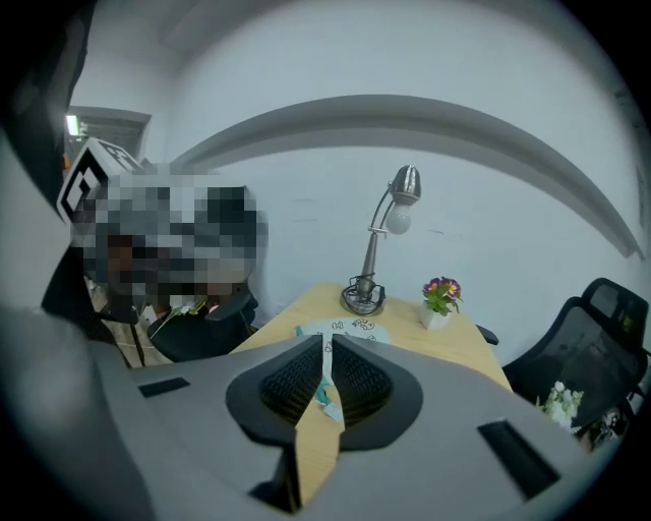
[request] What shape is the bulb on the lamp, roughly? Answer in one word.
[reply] Round
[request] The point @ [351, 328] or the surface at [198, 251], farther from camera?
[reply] the point @ [351, 328]
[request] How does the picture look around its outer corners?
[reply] Dark, with fisheye vignetting
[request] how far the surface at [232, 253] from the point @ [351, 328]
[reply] 271 mm
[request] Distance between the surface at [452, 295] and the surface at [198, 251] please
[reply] 490 mm
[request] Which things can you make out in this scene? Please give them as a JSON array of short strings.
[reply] ["desk lamp", "light bulb", "potted flowers", "wooden table", "light blue patterned cloth", "black office chairs", "white flowers", "black-and-white marker box", "gripper"]
